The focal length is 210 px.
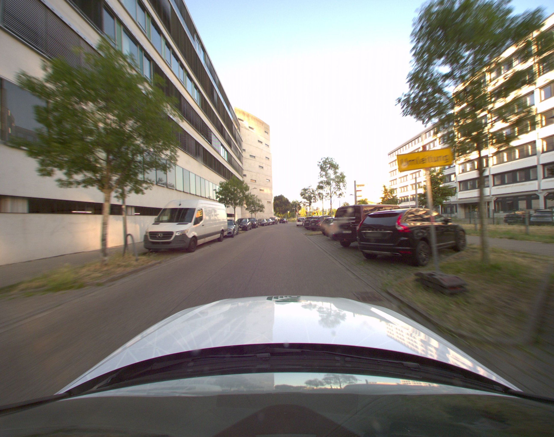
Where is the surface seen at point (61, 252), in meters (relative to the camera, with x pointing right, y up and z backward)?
(-9.15, -1.46, -8.64)

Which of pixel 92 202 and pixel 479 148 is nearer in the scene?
pixel 479 148

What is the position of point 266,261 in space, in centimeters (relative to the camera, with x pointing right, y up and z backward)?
(-50, -152, -724)

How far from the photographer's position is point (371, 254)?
737 centimetres

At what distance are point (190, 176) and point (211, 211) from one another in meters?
10.8

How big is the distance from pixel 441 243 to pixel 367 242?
301cm

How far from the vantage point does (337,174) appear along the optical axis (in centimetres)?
1902

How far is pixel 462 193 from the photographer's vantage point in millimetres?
37164

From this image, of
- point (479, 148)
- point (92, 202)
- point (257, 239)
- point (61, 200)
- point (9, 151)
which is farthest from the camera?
point (257, 239)

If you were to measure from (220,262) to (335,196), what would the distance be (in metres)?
14.9

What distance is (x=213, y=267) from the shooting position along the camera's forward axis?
21.2 feet

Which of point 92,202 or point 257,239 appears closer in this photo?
point 92,202

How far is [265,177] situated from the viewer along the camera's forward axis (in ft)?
191

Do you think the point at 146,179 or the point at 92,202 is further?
the point at 92,202

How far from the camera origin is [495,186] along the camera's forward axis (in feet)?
104

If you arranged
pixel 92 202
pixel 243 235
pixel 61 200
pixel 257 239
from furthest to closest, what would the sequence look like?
pixel 243 235, pixel 257 239, pixel 92 202, pixel 61 200

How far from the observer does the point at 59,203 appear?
10039 mm

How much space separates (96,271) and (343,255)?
776 centimetres

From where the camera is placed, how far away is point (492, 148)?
4545 millimetres

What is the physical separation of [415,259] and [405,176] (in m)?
70.7

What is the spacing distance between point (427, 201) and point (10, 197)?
39.1 m

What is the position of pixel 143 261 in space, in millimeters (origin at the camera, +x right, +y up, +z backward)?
(-4427, -1419, -6679)

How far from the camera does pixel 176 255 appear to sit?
326 inches
